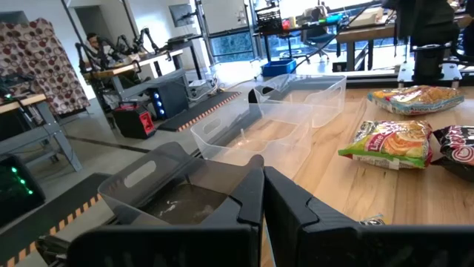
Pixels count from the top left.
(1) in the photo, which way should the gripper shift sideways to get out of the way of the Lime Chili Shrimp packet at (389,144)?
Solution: left
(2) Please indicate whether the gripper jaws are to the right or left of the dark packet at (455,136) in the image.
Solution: left
